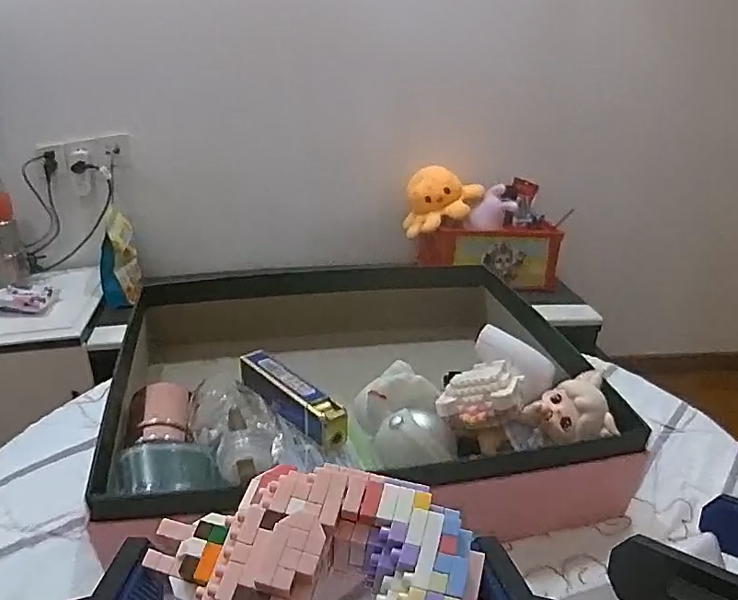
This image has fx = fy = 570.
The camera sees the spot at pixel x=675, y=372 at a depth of 187cm.
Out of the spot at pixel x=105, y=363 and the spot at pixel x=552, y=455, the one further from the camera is the spot at pixel x=105, y=363.
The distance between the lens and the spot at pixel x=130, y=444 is 25cm.
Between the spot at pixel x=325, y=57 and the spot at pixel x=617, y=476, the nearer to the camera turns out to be the spot at pixel x=617, y=476.
